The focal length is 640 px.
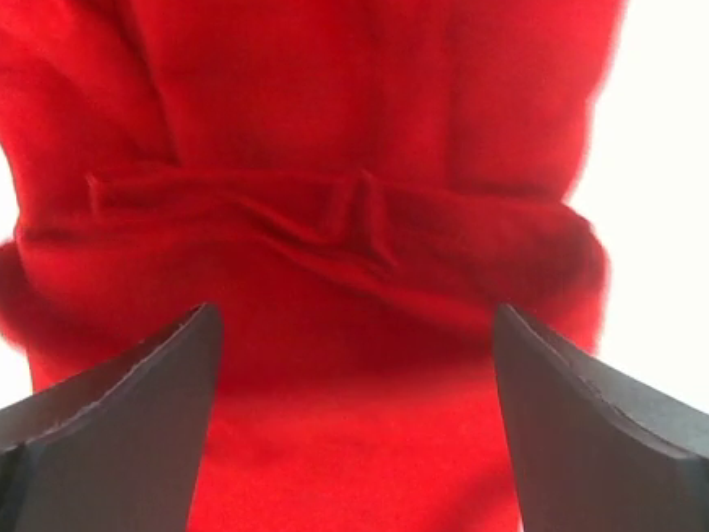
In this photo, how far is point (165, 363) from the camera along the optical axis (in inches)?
4.32

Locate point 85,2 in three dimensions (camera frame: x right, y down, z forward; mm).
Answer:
(-69, -68, 161)

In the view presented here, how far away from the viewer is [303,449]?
0.650ft

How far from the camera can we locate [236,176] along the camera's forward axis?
177 millimetres

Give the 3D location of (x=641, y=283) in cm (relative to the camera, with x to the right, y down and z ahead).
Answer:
(10.4, 0.6, 22.8)

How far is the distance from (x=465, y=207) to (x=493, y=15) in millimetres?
51

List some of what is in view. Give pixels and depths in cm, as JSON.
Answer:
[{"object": "red t-shirt", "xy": [339, 100], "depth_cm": 17.0}]

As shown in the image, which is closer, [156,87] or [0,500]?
[0,500]

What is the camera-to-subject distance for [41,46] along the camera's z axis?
6.52 inches

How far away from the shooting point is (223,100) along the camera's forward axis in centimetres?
16.9

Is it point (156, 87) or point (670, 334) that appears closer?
point (156, 87)

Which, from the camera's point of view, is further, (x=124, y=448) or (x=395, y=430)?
(x=395, y=430)

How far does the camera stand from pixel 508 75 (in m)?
0.165

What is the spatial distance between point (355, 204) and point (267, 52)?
0.153 ft

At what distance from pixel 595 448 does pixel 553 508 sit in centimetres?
2.4

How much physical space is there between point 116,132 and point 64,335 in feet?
0.201

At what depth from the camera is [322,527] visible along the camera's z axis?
0.701 ft

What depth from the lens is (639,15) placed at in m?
0.202
